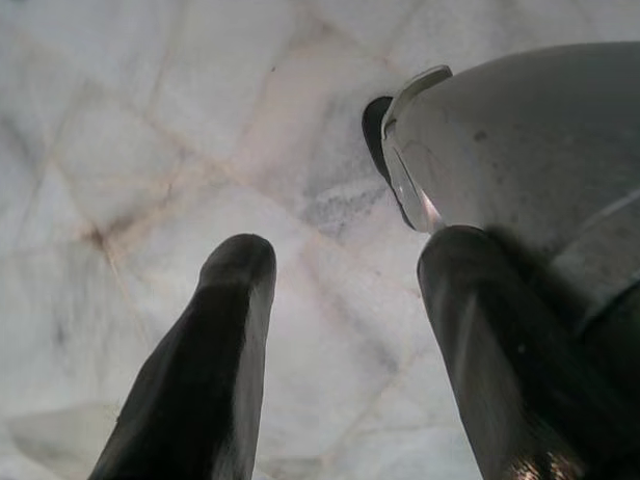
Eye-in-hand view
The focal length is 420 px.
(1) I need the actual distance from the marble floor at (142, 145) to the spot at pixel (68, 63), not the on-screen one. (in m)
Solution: approx 0.147 meters
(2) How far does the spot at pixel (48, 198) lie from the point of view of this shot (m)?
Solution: It's 0.632 meters away.
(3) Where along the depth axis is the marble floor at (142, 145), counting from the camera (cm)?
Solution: The marble floor at (142, 145) sits about 59.4 centimeters away.
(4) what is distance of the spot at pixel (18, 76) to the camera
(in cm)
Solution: Maybe 58.5 centimeters.
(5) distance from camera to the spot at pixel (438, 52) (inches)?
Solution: Roughly 20.7 inches.
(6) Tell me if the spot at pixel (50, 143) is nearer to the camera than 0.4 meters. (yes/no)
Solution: No
